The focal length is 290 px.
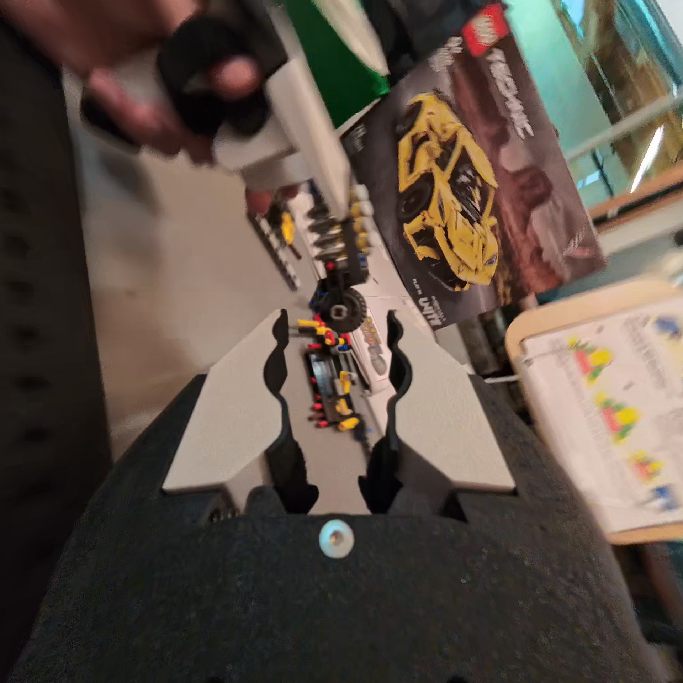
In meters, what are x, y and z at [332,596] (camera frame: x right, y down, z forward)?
(-0.001, 0.038, 0.043)

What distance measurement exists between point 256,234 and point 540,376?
1.445ft

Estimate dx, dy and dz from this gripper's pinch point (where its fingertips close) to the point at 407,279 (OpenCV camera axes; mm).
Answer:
(120, -96, 363)

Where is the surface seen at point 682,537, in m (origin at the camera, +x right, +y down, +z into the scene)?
(0.432, 0.248, 0.363)

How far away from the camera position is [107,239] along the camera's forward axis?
180 mm

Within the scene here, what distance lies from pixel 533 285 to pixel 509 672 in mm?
485

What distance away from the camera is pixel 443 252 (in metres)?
0.472

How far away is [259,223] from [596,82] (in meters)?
4.766

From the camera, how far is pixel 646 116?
2715mm

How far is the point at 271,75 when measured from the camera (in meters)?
0.123

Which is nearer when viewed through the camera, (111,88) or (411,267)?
(111,88)

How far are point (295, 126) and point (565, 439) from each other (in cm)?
50.7

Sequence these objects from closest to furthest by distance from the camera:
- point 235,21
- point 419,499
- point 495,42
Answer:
point 419,499 < point 235,21 < point 495,42

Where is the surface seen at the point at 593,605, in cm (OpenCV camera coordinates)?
(4.0, 4.2, 4.5)

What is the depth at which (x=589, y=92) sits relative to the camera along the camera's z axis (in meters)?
3.070

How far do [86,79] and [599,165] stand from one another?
4628mm

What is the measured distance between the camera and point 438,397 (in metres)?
0.084

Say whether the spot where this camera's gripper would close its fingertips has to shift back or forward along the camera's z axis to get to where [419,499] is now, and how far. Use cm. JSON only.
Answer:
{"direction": "back", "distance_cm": 9.2}

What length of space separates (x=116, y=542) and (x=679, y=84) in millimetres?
4838

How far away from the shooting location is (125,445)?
0.506 ft

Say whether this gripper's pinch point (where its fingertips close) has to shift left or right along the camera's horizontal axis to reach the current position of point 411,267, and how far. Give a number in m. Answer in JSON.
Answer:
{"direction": "right", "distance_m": 0.123}

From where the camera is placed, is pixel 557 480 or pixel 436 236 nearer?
pixel 557 480

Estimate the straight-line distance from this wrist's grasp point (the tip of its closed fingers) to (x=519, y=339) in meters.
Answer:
0.412

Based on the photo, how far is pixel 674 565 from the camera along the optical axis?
1391mm

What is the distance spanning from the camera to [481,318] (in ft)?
12.411

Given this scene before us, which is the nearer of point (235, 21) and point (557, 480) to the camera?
point (557, 480)

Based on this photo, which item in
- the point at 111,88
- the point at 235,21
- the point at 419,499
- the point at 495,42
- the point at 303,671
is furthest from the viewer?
the point at 495,42
